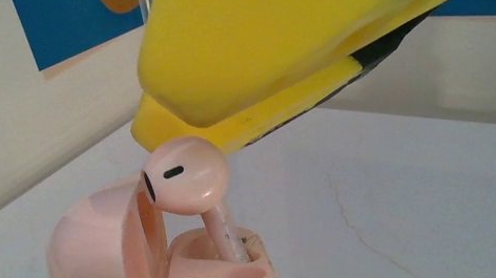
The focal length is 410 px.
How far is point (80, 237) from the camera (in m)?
0.06
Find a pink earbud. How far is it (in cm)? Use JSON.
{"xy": [186, 172], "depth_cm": 7.0}
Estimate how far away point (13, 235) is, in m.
0.48
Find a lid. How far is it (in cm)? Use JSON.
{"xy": [107, 250], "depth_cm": 6.3}
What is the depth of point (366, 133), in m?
0.58
